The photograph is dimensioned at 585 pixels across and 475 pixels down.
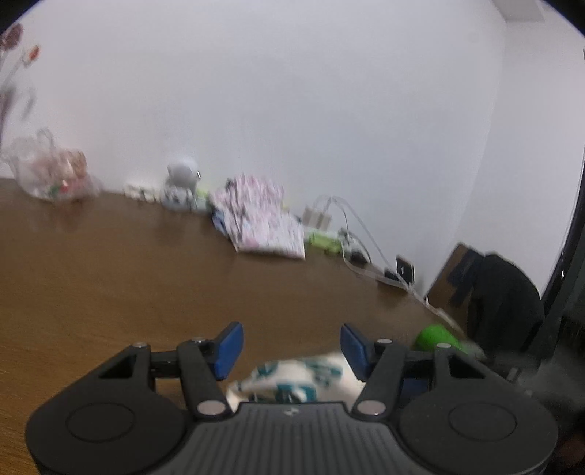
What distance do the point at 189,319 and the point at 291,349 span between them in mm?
122

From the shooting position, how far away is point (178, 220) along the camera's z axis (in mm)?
563

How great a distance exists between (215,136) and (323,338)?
0.598 metres

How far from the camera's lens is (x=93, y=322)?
0.210 metres

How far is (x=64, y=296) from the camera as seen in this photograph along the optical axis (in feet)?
0.708

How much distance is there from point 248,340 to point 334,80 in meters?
0.790

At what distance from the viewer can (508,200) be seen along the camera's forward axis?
0.981 m

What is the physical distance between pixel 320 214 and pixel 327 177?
15.1 centimetres

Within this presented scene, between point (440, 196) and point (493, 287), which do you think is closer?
point (493, 287)

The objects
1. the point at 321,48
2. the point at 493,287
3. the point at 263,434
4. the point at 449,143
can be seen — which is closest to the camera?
the point at 263,434

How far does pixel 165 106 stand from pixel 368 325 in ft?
2.302

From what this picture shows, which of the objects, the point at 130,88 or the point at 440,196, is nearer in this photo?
the point at 130,88

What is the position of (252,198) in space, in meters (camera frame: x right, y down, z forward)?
(-0.094, -0.153, 0.631)

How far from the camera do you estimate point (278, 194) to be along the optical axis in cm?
67.6

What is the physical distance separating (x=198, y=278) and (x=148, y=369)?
307 mm

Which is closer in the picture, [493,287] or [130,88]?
[130,88]

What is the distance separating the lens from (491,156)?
3.408ft

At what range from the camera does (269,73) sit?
623mm

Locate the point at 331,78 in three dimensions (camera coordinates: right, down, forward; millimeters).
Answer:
(122, -571, 690)

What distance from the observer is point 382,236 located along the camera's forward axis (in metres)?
1.045

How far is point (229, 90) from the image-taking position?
61.2 cm

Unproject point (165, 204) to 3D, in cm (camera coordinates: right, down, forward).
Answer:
(-32.6, -15.3, 63.6)

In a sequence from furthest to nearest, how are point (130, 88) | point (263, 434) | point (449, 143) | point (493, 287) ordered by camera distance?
1. point (449, 143)
2. point (493, 287)
3. point (130, 88)
4. point (263, 434)
